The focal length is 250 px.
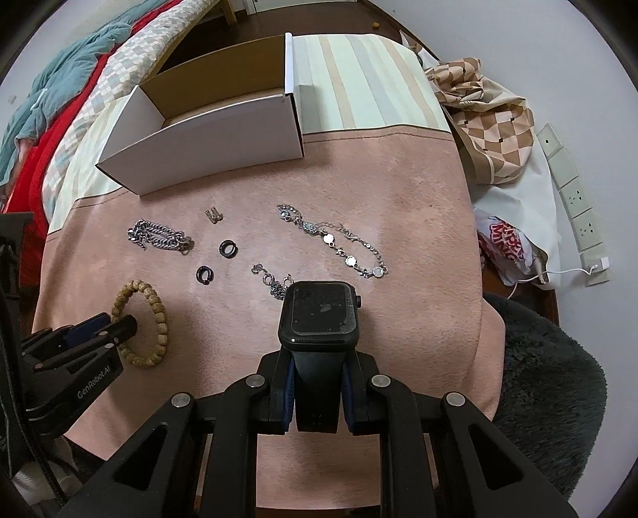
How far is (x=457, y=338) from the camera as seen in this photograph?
0.151 m

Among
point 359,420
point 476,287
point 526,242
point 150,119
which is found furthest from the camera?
point 526,242

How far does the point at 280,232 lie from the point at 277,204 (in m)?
0.024

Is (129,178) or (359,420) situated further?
(129,178)

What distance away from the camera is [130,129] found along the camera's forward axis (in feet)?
0.541

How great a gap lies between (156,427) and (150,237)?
0.620 feet

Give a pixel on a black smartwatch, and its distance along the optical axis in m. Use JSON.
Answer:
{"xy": [319, 313], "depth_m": 0.102}

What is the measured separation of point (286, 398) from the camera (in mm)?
75

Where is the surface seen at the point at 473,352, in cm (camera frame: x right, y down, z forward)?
(11.5, 6.0, 14.7)

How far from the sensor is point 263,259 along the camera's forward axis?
174 mm

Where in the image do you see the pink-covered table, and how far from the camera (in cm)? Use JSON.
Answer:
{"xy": [419, 223], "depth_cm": 17.2}

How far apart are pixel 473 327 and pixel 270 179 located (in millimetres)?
197

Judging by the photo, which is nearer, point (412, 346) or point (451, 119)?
point (412, 346)

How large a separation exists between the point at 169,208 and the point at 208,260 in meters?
0.072

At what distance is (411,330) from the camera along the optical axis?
156 mm

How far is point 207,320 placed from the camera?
0.551 feet

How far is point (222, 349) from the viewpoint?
16.3 cm

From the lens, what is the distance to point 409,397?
0.222 ft

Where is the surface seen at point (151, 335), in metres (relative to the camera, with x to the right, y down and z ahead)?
(-0.140, 0.055, 0.168)
